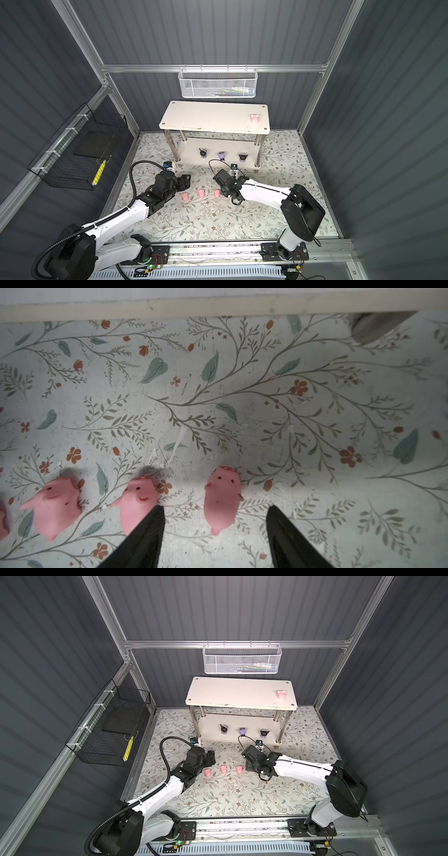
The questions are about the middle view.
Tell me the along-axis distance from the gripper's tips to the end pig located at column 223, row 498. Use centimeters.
2.7 cm.

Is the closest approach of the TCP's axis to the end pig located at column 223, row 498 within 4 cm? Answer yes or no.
Yes.

